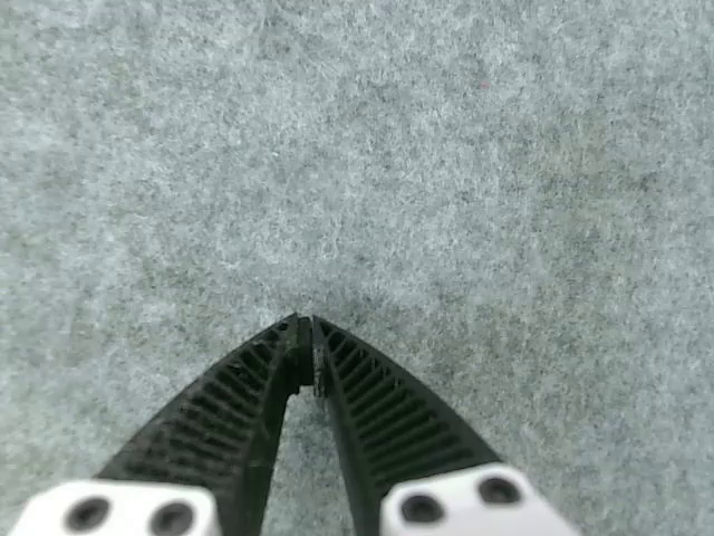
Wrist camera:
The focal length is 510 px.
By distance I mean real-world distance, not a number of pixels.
(1) Could you work out the distance between point [333, 88] and point [45, 517]?
Solution: 12.1 cm
(2) Compared with point [45, 517], is point [98, 400] closer to the camera?
Solution: No
(3) Does the gap between the lens and point [613, 262] exceed 6.5 cm?
Solution: Yes
(4) Quick one: depth of point [503, 299]?
Solution: Estimated at 14.7 cm.
(5) If I drew a straight line from point [135, 227] to point [613, 262], how long would it be?
Solution: approx 13.8 cm
